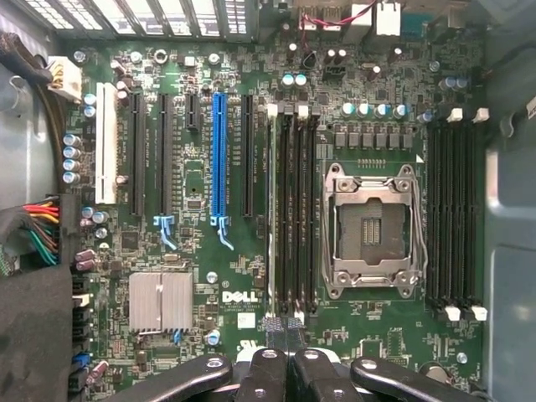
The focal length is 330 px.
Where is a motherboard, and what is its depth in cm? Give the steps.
Pixel: (257, 182)
Edges: (82, 216), (481, 204)
Size in pixels = √((481 − 82)² + (216 − 204)²) = 399 px
Actual size ≈ 30.6 cm
Depth = focal length × actual size / size in pixels = 330 × 30.6 / 399 = 25.3 cm
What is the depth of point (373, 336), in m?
0.256
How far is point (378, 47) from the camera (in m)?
0.247
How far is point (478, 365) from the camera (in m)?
0.261
